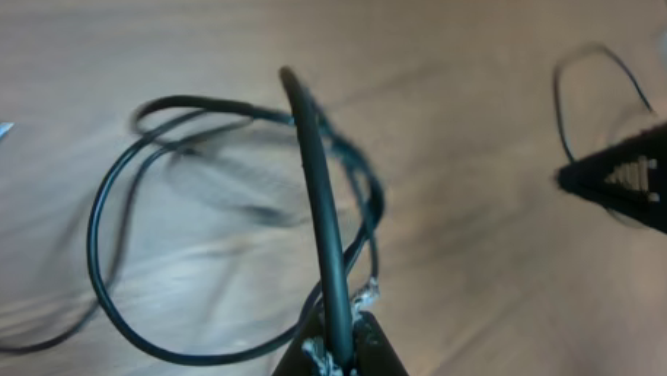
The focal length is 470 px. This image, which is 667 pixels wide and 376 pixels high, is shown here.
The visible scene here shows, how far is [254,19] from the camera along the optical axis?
17.72 inches

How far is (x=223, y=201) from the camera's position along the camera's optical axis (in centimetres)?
40.3

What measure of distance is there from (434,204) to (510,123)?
0.553 ft

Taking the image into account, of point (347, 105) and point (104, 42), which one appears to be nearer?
point (104, 42)

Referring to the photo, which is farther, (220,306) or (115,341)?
(220,306)

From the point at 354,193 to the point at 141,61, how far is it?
222mm

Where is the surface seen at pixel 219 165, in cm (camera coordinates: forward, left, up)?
(40.7, 9.7, 2.0)

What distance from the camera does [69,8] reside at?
1.243 feet

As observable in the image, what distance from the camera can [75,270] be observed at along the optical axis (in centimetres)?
34.7

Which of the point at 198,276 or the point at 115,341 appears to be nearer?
the point at 115,341

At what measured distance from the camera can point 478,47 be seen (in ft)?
1.904

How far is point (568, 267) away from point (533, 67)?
263 millimetres

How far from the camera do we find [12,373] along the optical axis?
1.052 ft

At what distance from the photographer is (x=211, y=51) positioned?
425mm

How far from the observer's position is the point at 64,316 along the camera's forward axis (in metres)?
0.339

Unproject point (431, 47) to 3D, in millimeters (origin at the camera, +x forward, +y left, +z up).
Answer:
(545, -116, 165)

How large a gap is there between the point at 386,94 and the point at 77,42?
0.951 feet

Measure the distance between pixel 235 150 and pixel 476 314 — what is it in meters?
0.298

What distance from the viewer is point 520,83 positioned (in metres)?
0.602

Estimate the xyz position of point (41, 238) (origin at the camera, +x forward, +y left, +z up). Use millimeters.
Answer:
(342, 207, -35)

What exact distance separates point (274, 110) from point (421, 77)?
18.5 centimetres

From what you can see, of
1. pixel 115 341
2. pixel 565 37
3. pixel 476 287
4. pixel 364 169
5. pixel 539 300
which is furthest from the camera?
pixel 565 37

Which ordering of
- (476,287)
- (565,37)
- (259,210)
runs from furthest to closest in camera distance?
(565,37), (476,287), (259,210)
